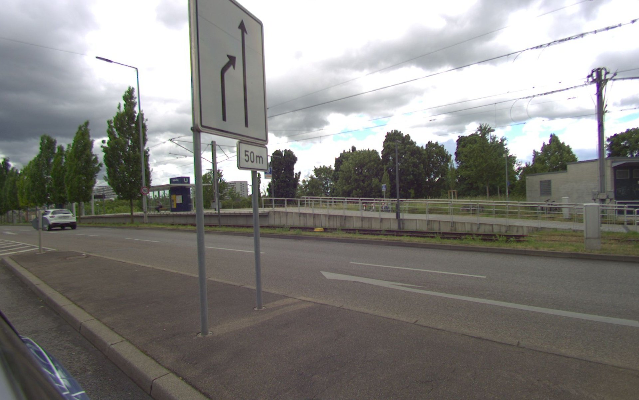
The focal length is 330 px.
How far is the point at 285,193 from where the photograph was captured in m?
56.7

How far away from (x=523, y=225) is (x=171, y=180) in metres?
32.2

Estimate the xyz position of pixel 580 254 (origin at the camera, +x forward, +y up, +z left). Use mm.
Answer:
(8067, -1320, -6464)

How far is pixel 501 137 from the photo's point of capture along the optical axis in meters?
29.5

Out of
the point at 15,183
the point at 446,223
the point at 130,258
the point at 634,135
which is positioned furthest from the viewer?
the point at 15,183

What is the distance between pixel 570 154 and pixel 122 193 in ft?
156

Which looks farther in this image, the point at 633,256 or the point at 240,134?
the point at 633,256

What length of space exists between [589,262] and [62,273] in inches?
450

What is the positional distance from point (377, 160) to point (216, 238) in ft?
114

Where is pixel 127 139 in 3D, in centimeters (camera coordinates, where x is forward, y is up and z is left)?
(2585, 451, 1453)

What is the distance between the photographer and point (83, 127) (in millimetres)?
32956

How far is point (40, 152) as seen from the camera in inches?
1542

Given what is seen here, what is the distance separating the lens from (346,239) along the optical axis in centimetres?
1204

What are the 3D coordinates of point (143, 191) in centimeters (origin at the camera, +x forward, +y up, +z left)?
(2392, 53, 1231)

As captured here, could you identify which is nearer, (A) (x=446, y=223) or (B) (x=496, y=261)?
(B) (x=496, y=261)

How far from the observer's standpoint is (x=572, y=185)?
25714 mm

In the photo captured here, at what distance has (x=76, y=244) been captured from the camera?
540 inches

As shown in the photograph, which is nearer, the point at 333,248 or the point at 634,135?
the point at 333,248

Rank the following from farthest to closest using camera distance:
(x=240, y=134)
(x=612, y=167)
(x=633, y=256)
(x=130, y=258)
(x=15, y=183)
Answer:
(x=15, y=183) → (x=612, y=167) → (x=130, y=258) → (x=633, y=256) → (x=240, y=134)

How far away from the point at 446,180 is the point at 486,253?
34.7 meters

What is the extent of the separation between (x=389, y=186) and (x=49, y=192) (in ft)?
120

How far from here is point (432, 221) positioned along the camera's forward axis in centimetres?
1699

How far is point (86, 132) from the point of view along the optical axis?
32987 mm
